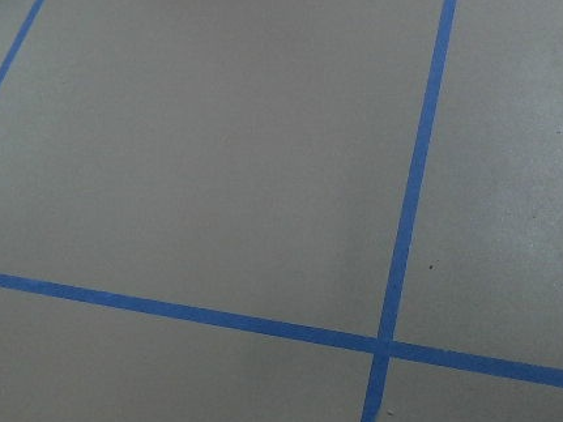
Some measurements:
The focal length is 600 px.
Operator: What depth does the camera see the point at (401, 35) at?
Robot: 475mm.
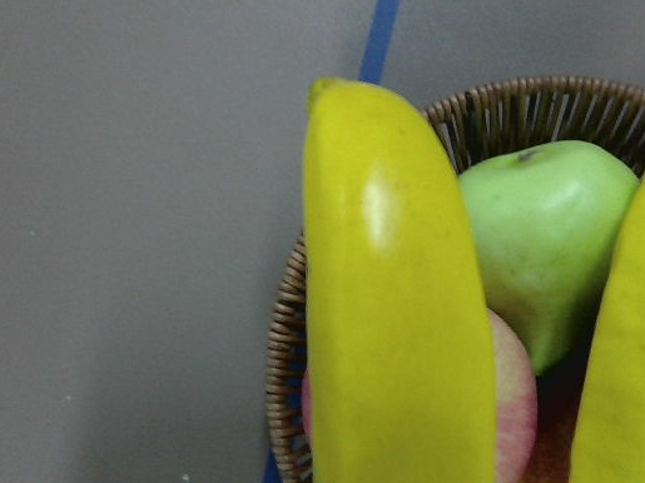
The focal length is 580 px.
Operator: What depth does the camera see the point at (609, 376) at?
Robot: 157mm.
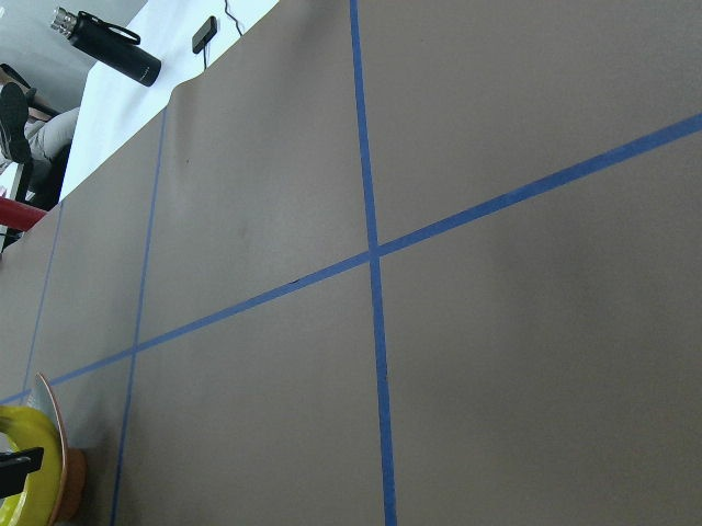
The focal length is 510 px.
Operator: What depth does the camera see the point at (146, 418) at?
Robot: 587mm.
